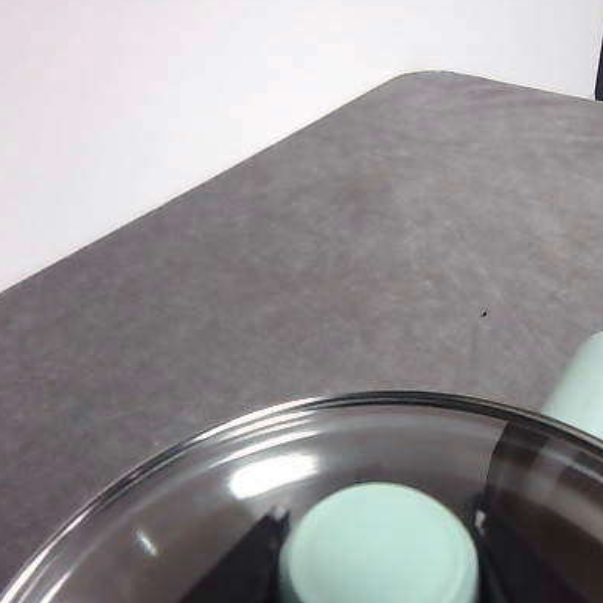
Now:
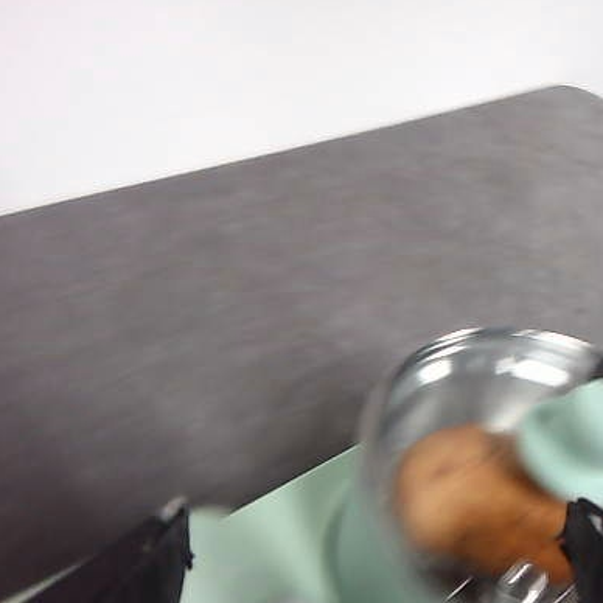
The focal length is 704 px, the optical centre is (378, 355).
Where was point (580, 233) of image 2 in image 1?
[460, 222]
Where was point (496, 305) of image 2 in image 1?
[374, 345]
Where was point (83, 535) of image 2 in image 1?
out of view
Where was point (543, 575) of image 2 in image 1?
out of view
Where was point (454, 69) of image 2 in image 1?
[257, 93]
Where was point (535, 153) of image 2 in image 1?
[385, 152]
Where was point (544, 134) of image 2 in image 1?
[392, 129]
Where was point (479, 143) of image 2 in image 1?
[317, 165]
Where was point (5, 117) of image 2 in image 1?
out of view
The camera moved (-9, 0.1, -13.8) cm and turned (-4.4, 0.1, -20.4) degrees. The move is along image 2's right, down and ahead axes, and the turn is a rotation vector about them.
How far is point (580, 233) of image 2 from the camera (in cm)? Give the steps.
Same point in image 1: (460, 222)
Lens distortion: small
With the camera's turn undone = (460, 222) rotated by (4.4, -0.1, 20.4) degrees = (512, 204)
Disparity in x = 512 - 580 = -68 px
Pixels from centre = 512 - 378 = 134 px
Depth = (focal length * move right - pixels from centre * move ahead) / disparity = (704 * (-9) - 134 * (-13.8)) / (-68) = (-6336 - (-1849.2)) / (-68) = -4486.8 / (-68) = 66.0 cm
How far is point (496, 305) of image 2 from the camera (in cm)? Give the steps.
Same point in image 1: (374, 345)
Lens distortion: small
With the camera's turn undone = (374, 345) rotated by (4.4, -0.1, 20.4) degrees = (386, 291)
Disparity in x = 386 - 496 = -110 px
Pixels from centre = 386 - 378 = 8 px
Depth = (focal length * move right - pixels from centre * move ahead) / disparity = (704 * (-9) - 8 * (-13.8)) / (-110) = (-6336 - (-110.4)) / (-110) = -6225.6 / (-110) = 56.6 cm
